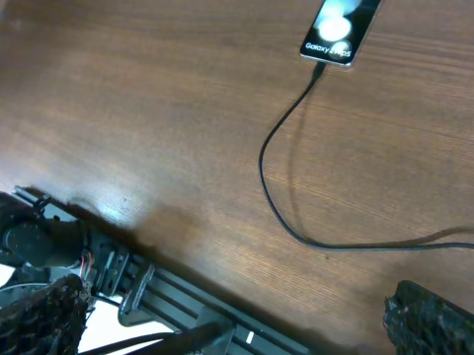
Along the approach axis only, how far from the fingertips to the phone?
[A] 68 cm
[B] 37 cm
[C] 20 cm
[B] 37 cm
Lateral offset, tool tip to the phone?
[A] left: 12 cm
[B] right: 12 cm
[B] right: 12 cm
